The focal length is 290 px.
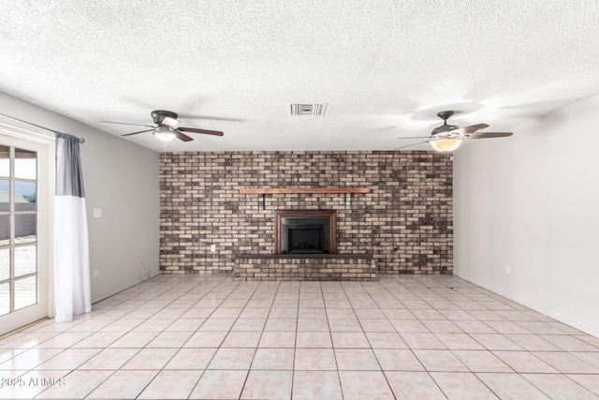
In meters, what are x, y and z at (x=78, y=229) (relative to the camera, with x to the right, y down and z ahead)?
(-2.69, 0.35, 3.50)

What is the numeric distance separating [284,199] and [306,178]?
60 centimetres

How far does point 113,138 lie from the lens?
449 cm

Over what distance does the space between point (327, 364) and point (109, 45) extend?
289 centimetres

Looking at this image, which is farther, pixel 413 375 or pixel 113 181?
pixel 113 181

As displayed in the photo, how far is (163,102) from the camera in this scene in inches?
120

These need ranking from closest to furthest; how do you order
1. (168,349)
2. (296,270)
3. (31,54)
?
(31,54) < (168,349) < (296,270)

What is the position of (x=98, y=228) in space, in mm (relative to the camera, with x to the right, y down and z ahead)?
(-2882, 403, 4133)

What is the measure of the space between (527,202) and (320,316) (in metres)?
3.11

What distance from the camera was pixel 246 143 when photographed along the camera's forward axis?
201 inches

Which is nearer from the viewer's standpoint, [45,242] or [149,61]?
[149,61]

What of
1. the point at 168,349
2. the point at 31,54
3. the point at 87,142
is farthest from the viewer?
the point at 87,142

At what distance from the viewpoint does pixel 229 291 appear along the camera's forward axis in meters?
4.54

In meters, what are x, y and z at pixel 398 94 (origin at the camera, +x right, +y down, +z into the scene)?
(0.98, -1.05, 2.87)

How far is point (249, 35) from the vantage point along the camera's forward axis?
1871 millimetres

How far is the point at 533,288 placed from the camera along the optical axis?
3.71 meters

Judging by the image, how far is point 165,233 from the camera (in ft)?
19.1

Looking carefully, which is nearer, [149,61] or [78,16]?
[78,16]

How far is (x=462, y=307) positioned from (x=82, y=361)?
4194mm

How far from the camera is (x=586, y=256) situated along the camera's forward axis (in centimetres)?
304

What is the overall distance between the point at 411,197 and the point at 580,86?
322 centimetres

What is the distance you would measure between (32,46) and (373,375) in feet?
11.3

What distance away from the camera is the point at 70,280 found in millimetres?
3357
